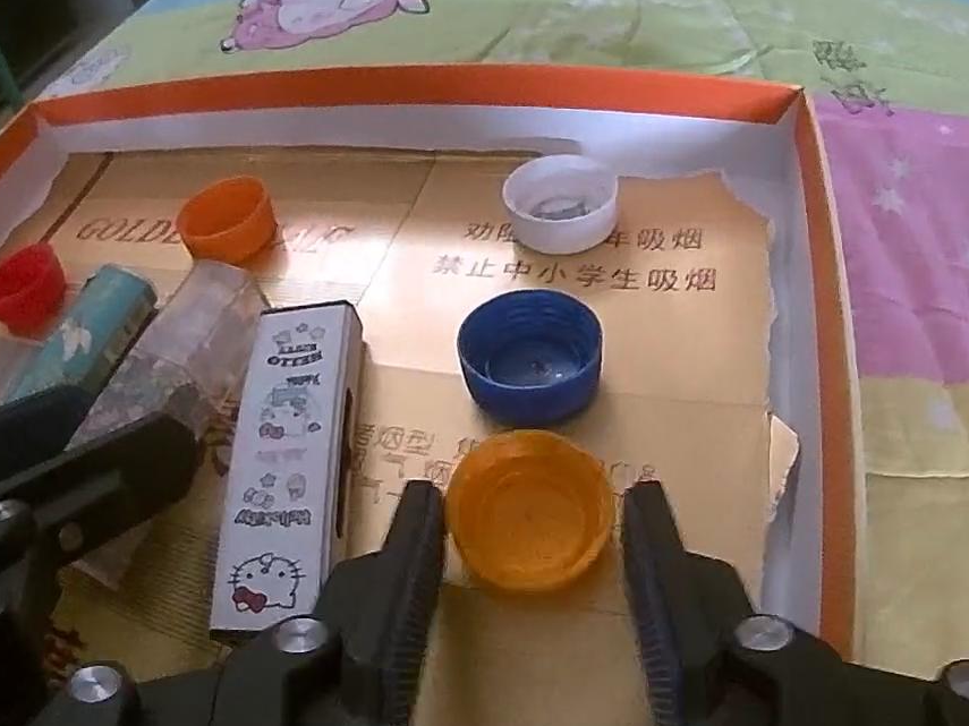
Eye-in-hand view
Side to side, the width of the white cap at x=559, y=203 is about 3.0 centimeters.
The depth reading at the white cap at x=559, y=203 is 18.3 centimeters.
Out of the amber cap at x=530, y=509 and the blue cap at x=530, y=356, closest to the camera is the amber cap.
